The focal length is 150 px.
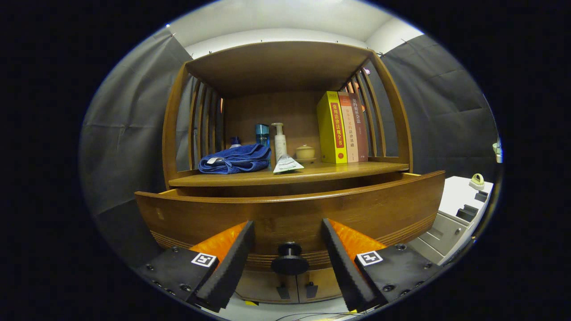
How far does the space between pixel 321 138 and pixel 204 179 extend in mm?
472

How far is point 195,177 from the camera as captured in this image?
0.320 m

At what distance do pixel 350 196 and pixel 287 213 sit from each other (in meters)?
0.072

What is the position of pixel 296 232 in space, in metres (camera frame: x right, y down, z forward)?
(0.008, 0.083, 0.145)

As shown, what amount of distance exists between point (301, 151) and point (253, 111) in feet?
1.050

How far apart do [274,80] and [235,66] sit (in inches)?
7.34

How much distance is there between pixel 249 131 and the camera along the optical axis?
2.032ft

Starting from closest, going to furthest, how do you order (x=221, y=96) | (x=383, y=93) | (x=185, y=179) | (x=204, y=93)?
1. (x=185, y=179)
2. (x=204, y=93)
3. (x=221, y=96)
4. (x=383, y=93)

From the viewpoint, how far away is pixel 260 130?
0.544 m

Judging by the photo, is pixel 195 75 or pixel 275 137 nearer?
pixel 195 75

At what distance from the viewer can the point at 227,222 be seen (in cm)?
14.4

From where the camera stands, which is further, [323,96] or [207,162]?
[323,96]

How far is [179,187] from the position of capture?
265 mm

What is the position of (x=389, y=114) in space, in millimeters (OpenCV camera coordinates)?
(897, -537, 1009)

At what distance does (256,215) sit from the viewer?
0.473 ft

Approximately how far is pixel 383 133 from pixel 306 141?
33.3cm

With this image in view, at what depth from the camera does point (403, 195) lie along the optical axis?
0.149 m

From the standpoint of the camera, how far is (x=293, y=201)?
145 mm

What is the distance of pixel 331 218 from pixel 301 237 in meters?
0.041

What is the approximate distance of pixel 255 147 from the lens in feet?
1.398

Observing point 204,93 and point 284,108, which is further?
point 284,108

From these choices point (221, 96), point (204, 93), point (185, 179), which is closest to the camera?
point (185, 179)

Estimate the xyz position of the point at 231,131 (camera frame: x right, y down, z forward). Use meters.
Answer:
(-0.267, -0.185, 0.619)
